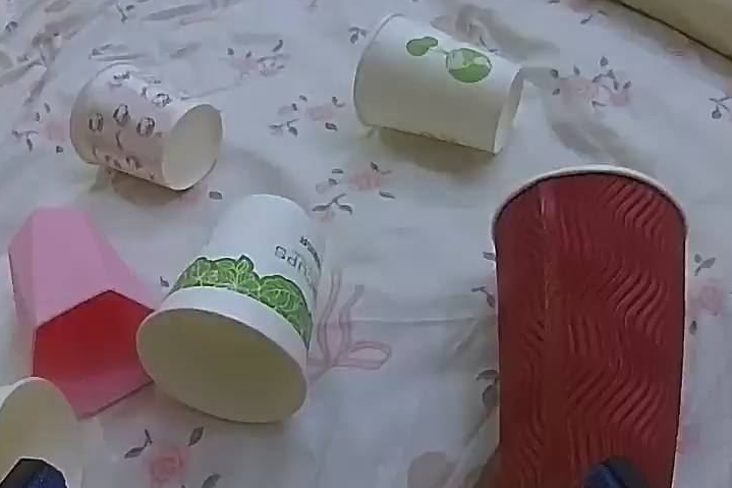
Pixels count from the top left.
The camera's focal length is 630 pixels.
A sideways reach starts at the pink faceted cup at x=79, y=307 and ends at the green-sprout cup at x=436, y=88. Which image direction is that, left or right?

right

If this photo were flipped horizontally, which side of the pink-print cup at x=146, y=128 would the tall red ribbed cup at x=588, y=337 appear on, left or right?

left

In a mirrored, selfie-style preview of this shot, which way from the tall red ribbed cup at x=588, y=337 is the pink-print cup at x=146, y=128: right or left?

right

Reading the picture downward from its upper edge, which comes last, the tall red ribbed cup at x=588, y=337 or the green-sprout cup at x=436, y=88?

the tall red ribbed cup

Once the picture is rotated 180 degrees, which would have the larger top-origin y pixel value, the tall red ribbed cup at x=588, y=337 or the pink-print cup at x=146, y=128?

the pink-print cup

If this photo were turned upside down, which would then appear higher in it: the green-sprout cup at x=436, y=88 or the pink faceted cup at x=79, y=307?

the pink faceted cup

